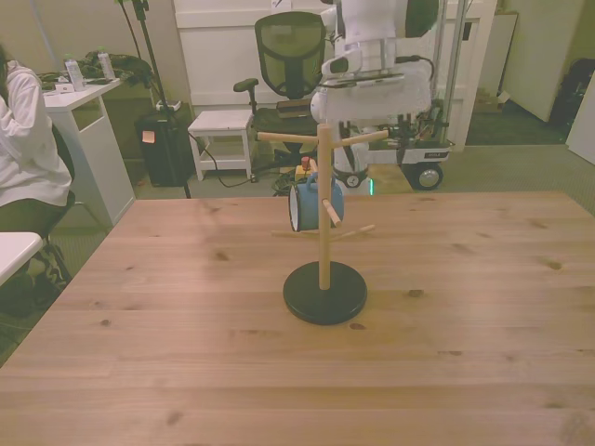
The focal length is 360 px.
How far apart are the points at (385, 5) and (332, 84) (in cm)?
14.2
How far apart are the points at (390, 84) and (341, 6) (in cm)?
16.1
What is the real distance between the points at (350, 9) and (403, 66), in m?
0.133
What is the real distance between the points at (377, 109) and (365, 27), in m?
0.134
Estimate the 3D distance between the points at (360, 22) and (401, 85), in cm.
12.6
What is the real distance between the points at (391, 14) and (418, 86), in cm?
12.6
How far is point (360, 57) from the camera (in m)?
0.606
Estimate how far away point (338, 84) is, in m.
0.638
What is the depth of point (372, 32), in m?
0.590
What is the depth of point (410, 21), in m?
0.652
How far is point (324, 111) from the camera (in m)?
0.661
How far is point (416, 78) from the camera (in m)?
0.635
